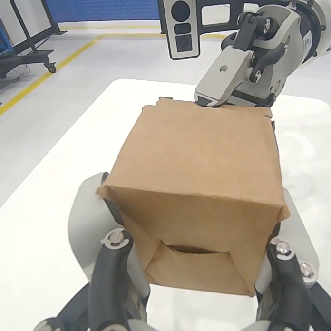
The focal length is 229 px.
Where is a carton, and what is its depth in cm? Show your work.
Location: (199, 166)
Endpoints: (100, 185), (287, 205)
Size in the image = √((287 - 100)² + (205 - 185)²) = 188 px
Physical size ≈ 8.0 cm
Distance = focal length × physical size / size in the image = 229 × 8.0 / 188 = 9.7 cm
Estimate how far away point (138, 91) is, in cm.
60.8
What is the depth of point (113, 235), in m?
0.091
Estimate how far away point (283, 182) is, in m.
0.402
